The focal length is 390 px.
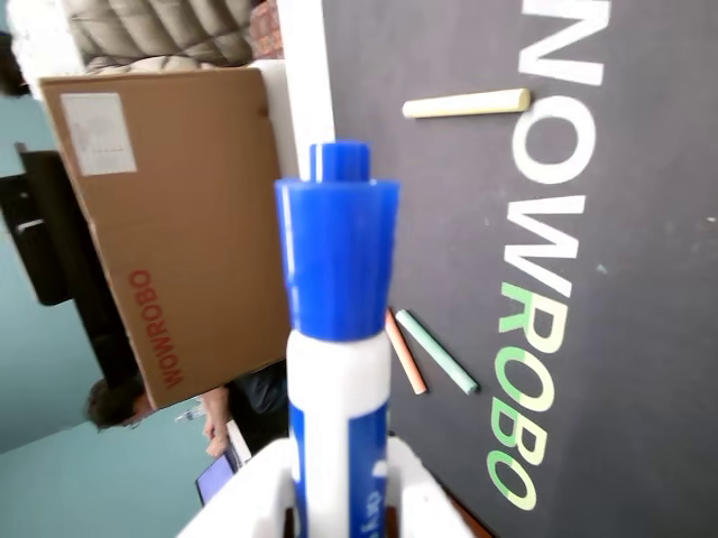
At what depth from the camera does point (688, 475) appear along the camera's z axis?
16.9 centimetres

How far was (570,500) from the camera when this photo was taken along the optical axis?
0.749 feet

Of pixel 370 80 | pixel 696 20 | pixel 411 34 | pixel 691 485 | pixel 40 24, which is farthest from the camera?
pixel 40 24

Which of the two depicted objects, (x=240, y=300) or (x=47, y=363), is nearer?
(x=240, y=300)

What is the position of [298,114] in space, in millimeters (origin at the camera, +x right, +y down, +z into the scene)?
(-54, -150, 366)

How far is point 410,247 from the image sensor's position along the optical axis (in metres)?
0.288

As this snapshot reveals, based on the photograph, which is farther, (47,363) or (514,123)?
(47,363)

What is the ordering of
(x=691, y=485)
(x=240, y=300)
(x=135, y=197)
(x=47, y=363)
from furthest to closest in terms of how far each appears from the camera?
(x=47, y=363) > (x=240, y=300) > (x=135, y=197) > (x=691, y=485)

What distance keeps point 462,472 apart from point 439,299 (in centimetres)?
14.6

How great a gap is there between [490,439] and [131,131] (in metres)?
0.421

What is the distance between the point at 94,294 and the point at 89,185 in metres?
0.127

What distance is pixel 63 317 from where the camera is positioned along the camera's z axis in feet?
7.966

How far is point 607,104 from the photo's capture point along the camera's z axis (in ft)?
0.517

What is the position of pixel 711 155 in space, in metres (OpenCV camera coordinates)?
(0.125, -0.042, 0.135)

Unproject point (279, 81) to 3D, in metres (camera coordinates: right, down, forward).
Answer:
(-0.082, -0.206, 0.417)

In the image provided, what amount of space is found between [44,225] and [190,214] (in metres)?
0.139

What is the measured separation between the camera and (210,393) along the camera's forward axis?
146.3 centimetres

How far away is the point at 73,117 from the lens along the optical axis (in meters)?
0.355

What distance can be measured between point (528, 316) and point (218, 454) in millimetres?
1629

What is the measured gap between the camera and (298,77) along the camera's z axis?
0.348 m

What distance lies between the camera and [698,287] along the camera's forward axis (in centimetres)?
14.9

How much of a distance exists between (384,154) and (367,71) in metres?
0.056

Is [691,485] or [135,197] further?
[135,197]
